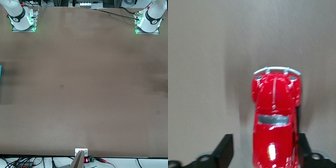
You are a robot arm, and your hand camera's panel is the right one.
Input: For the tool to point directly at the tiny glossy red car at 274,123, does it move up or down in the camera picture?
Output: Up
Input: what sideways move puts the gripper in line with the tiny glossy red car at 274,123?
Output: Right by 0.4 inches
